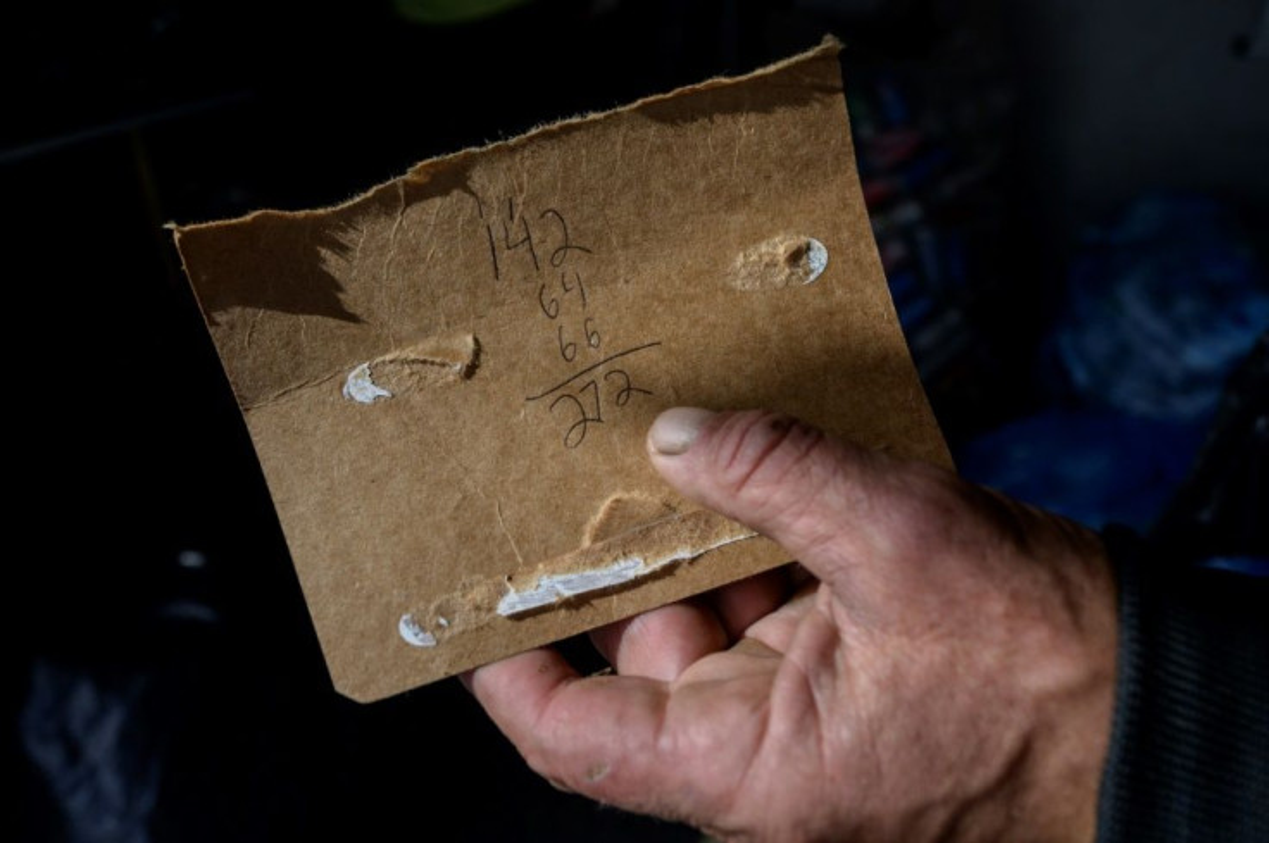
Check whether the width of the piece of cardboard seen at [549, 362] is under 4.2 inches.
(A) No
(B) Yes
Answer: (A) No
